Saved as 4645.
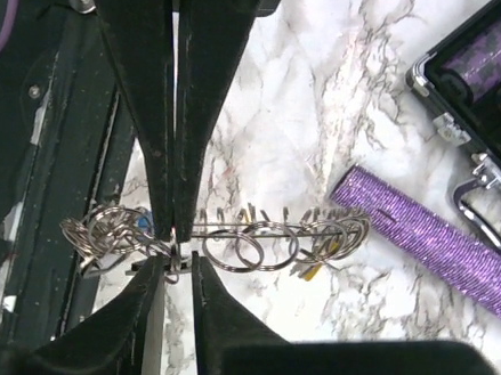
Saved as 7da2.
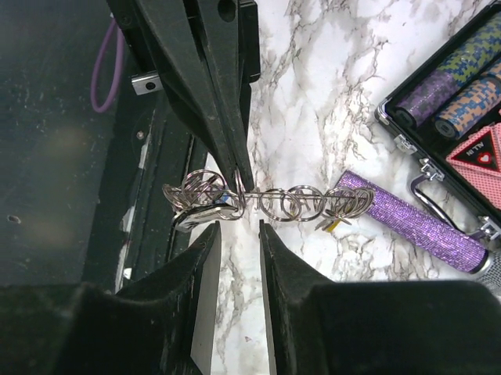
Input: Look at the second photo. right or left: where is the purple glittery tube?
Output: right
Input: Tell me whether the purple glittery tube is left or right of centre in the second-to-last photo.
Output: right
